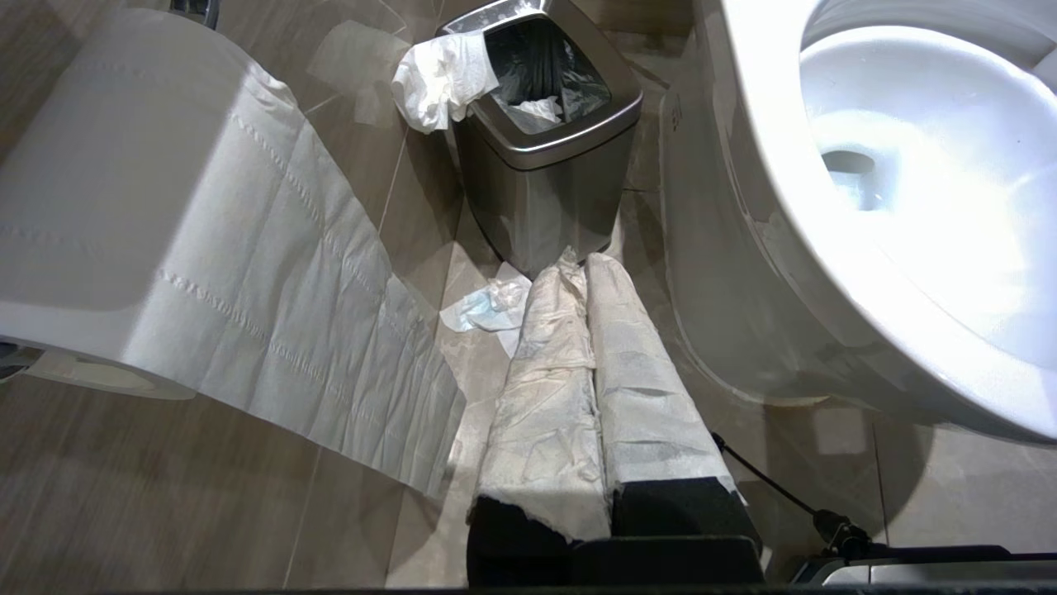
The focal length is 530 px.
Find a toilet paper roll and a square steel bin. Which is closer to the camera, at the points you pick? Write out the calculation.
Toilet paper roll: at (124, 206), depth: about 14.3 cm
Square steel bin: at (545, 165), depth: about 58.1 cm
Compare the depths: 14.3 < 58.1
Answer: toilet paper roll
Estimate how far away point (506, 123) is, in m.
0.580
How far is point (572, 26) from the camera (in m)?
0.642
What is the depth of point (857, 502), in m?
0.705
